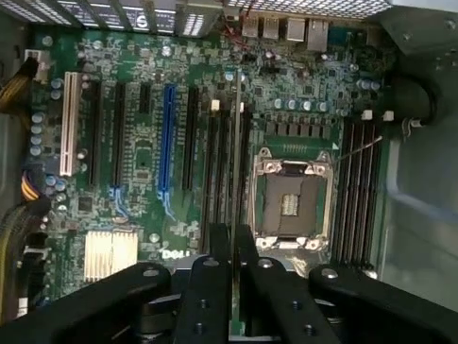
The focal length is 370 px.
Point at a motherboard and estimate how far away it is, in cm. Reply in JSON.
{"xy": [148, 122], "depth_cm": 32.3}
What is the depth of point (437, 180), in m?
0.28
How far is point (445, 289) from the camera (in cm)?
26.6
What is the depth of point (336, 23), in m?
0.31
